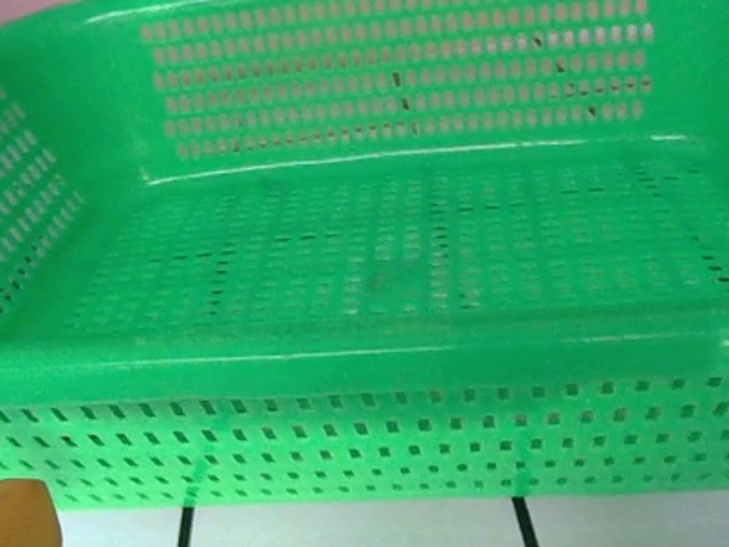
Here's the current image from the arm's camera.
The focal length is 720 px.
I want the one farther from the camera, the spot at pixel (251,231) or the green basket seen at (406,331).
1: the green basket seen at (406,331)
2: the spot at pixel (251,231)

2

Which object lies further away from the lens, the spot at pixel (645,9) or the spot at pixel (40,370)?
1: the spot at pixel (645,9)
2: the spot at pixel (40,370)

1

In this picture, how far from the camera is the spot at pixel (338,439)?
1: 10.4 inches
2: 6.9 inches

2

